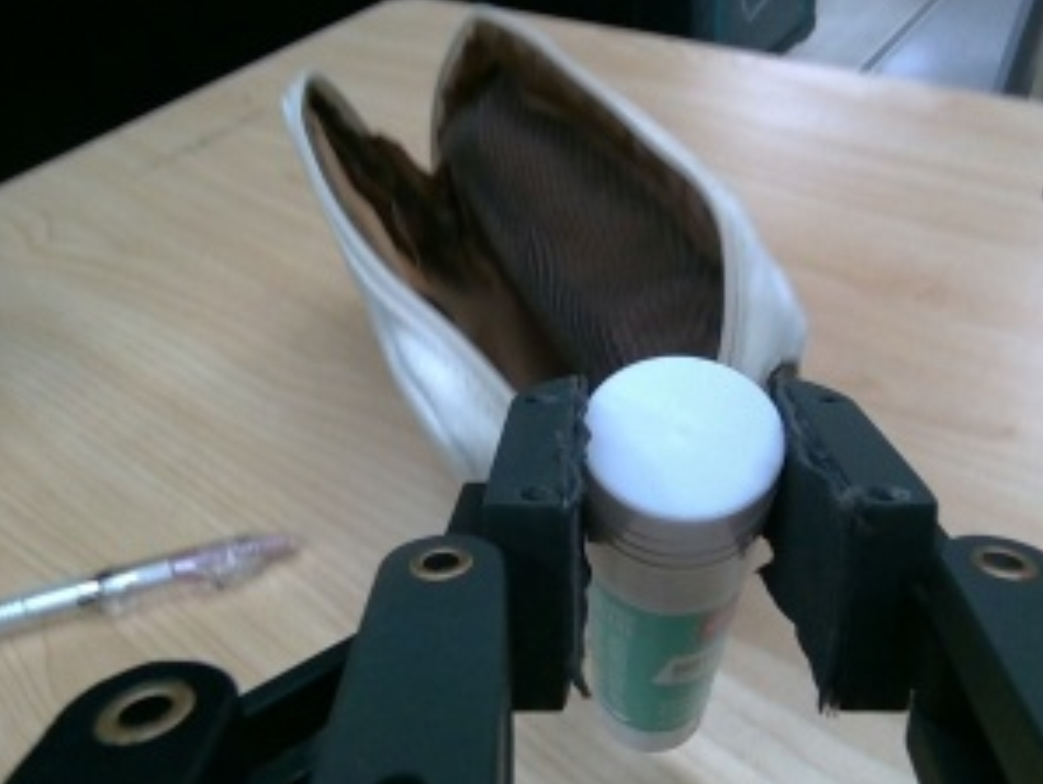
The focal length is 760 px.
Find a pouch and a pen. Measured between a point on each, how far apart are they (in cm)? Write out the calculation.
Pouch: pixel (561, 257), depth ≈ 24.0 cm
Pen: pixel (222, 561), depth ≈ 24.6 cm
Offset in the image plane ≈ 14.8 cm
Depth offset = 24.6 - 24.0 = 0.6 cm
Total distance = √(offset in the image plane² + depth offset²) = √(14.8² + 0.6²) = 14.8 cm
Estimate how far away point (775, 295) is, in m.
0.180
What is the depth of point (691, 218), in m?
0.191
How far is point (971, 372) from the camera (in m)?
0.278
